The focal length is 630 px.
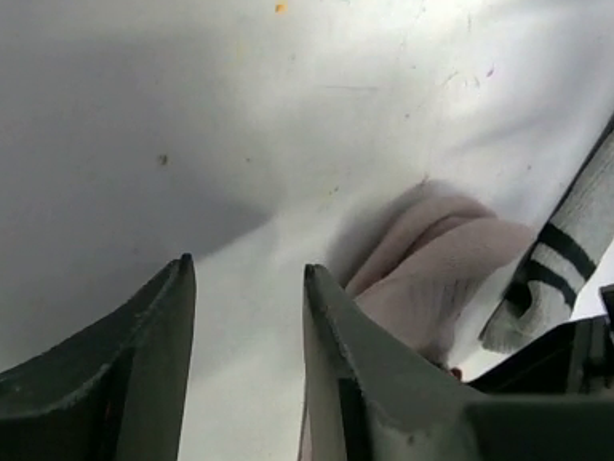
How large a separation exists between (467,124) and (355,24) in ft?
0.239

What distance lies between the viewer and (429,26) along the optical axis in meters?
0.174

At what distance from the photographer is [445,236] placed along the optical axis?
0.222 m

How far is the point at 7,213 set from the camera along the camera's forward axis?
0.115 meters

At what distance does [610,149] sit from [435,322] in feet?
0.405

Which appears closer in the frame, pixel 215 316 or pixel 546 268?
pixel 215 316

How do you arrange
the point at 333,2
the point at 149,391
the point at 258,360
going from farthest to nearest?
1. the point at 258,360
2. the point at 333,2
3. the point at 149,391

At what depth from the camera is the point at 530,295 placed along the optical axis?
30.2cm

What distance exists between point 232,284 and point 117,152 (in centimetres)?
5.6

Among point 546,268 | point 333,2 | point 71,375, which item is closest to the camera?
point 71,375

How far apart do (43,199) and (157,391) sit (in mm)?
44

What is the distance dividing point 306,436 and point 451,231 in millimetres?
93

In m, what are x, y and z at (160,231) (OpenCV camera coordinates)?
(-0.034, 0.000, 0.143)

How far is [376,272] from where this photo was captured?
0.682ft

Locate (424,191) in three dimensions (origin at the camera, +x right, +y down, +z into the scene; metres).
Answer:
(0.039, -0.013, 0.213)

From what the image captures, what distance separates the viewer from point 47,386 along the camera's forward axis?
7.5cm

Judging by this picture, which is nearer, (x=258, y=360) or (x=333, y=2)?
(x=333, y=2)

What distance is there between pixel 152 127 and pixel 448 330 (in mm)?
177

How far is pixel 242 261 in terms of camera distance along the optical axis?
0.168 metres

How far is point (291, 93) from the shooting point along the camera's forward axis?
151 millimetres

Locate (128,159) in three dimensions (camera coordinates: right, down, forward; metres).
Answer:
(-0.037, -0.015, 0.128)

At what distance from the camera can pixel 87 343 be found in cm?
9.3
